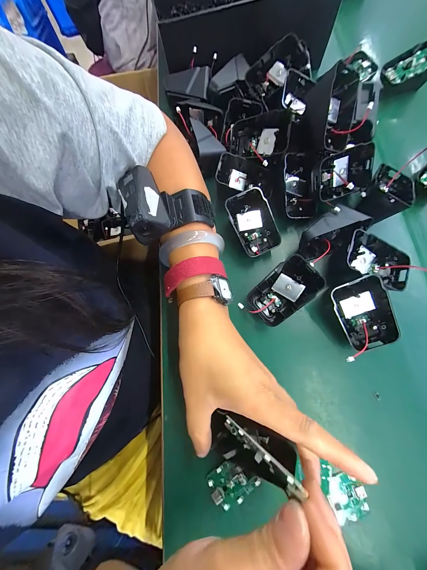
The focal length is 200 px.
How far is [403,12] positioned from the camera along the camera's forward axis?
37.32 inches

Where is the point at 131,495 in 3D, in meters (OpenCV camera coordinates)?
(-0.121, 0.309, 0.301)

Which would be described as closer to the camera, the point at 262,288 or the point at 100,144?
the point at 100,144

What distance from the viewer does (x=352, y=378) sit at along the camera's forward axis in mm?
226

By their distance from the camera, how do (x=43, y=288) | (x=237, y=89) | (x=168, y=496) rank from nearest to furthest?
1. (x=43, y=288)
2. (x=168, y=496)
3. (x=237, y=89)

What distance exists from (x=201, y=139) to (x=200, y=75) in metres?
0.111

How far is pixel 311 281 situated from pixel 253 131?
195 mm

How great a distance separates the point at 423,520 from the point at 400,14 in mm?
1800

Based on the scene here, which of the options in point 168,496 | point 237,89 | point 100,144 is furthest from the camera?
point 237,89

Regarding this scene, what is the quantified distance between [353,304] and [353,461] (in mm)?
129

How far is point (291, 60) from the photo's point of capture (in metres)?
0.253

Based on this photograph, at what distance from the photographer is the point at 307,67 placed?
0.248 meters

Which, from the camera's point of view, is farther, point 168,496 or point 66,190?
point 168,496

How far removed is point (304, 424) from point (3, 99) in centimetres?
25.3

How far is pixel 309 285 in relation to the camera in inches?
7.96

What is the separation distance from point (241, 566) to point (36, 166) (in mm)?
253

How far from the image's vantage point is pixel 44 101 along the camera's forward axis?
120mm

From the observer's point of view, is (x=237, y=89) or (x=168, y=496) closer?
(x=168, y=496)

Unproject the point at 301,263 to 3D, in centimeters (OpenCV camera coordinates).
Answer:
(8.7, -2.1, 20.1)

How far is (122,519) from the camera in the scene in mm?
289

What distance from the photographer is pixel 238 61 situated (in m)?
0.277

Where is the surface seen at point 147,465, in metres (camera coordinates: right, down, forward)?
(-0.104, 0.281, 0.318)

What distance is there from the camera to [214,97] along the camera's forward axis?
0.278 m
